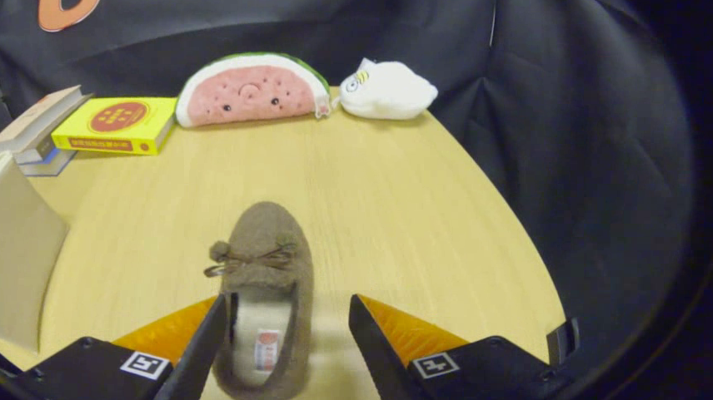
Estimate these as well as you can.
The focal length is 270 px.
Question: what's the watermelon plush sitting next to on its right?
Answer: A small white plush toy is right next to it on the table.

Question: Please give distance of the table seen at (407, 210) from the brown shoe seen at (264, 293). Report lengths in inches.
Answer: 9

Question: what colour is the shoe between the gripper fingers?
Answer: The shoe is brown, with a lighter insole.

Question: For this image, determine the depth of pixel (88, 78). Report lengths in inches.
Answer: 16

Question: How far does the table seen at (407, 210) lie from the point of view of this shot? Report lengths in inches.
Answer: 15

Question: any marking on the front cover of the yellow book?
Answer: Yes, there's a big red round design on its cover.

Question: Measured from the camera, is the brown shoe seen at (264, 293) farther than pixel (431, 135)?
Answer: No

